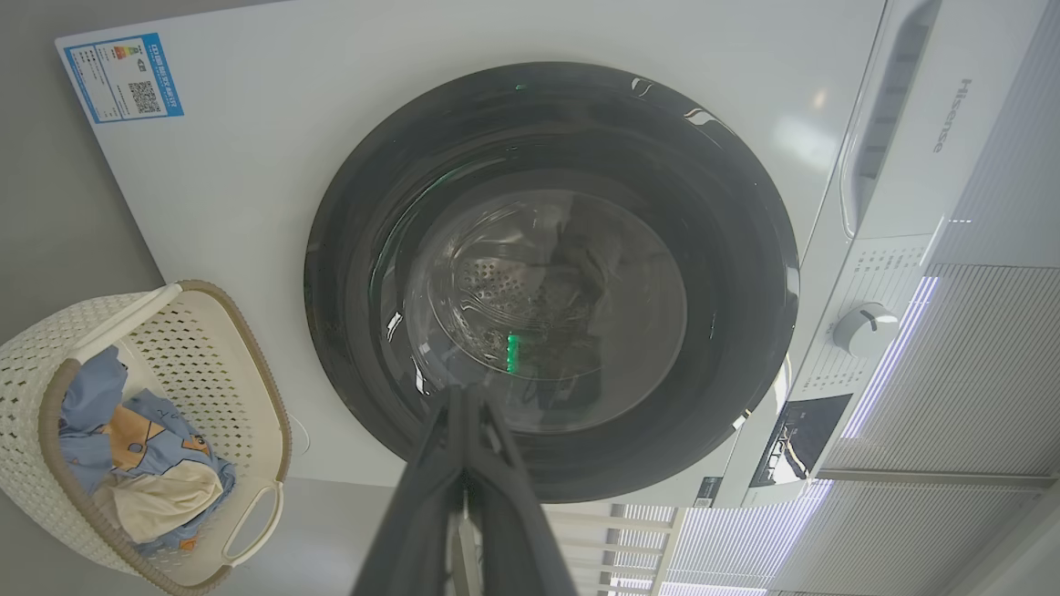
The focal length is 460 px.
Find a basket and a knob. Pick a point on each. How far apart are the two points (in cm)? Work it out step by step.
Basket: pixel (174, 326), depth ~ 47.5 cm
Knob: pixel (867, 326), depth ~ 41.0 cm
Difference in the image plane ~ 67.7 cm
Depth difference = 47.5 - 41.0 = 6.5 cm
Straight-line distance = sqrt(difference in the image plane**2 + depth difference**2) = sqrt(67.7**2 + 6.5**2) = 68.0 cm
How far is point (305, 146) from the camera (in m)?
0.397
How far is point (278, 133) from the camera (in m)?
0.395
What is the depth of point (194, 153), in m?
0.416
